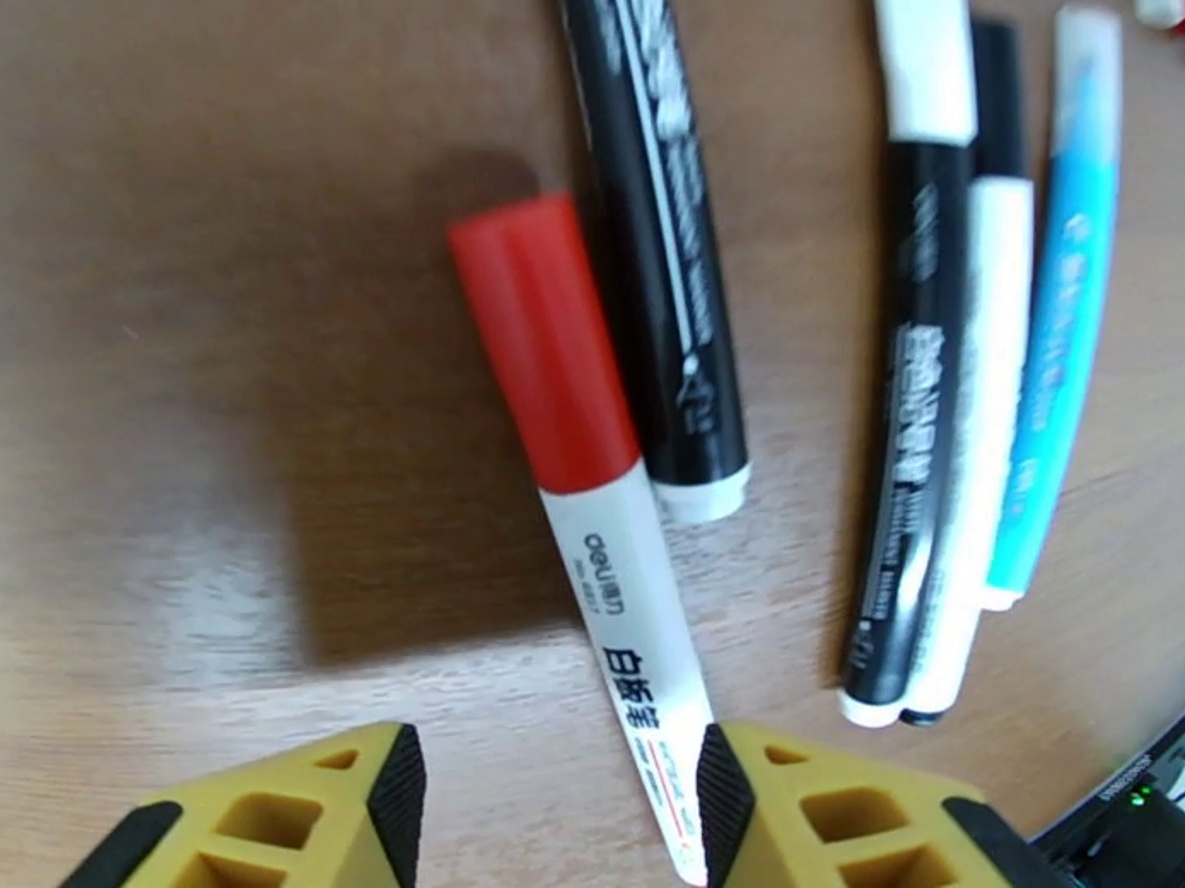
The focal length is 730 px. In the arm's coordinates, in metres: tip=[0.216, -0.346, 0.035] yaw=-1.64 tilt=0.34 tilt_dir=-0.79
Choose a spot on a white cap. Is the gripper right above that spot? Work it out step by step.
White cap: at (928, 55)
Going straight down, the gripper lands at: (543, 642)
Offset right in the picture ≈ 0.061 m
Offset up in the picture ≈ 0.099 m
Picture right, in the arm's axes = (cos(yaw), sin(yaw)) = (cos(-1.64), sin(-1.64)) = (-0.069, -0.998)
Picture up, in the arm's axes = (-sin(yaw), cos(yaw)) = (0.998, -0.069)
Move = offset right × picture right + offset up × picture up = 0.061 × (-0.069, -0.998) + 0.099 × (0.998, -0.069) = (0.095, -0.068) m
Goal = tip + move = (0.216, -0.346) + (0.095, -0.068) = (0.311, -0.414) m
Distance to move = √(0.095² + (-0.068)²) = 0.117 m
Lined up (within 0.02 m)? 0.117 ≥ 0.02, so no
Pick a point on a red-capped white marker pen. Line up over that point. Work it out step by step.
Red-capped white marker pen: at (579, 414)
Going straight down, the gripper lands at: (543, 642)
Offset right in the picture ≈ 0.002 m
Offset up in the picture ≈ 0.043 m
Picture right, in the arm's axes = (cos(yaw), sin(yaw)) = (cos(-1.64), sin(-1.64)) = (-0.069, -0.998)
Picture up, in the arm's axes = (-sin(yaw), cos(yaw)) = (0.998, -0.069)
Move = offset right × picture right + offset up × picture up = 0.002 × (-0.069, -0.998) + 0.043 × (0.998, -0.069) = (0.043, -0.005) m
Goal = tip + move = (0.216, -0.346) + (0.043, -0.005) = (0.259, -0.351) m
Distance to move = √(0.043² + (-0.005)²) = 0.043 m
Lined up before moving (within 0.02 m)? 0.043 ≥ 0.02, so no
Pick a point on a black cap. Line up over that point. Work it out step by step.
Black cap: at (998, 101)
Going straight down, the gripper lands at: (543, 642)
Offset right in the picture ≈ 0.079 m
Offset up in the picture ≈ 0.095 m
Picture right, in the arm's axes = (cos(yaw), sin(yaw)) = (cos(-1.64), sin(-1.64)) = (-0.069, -0.998)
Picture up, in the arm's axes = (-sin(yaw), cos(yaw)) = (0.998, -0.069)
Move = offset right × picture right + offset up × picture up = 0.079 × (-0.069, -0.998) + 0.095 × (0.998, -0.069) = (0.089, -0.085) m
Goal = tip + move = (0.216, -0.346) + (0.089, -0.085) = (0.305, -0.431) m
Distance to move = √(0.089² + (-0.085)²) = 0.123 m
Lined up before moving (within 0.02 m)? 0.123 ≥ 0.02, so no
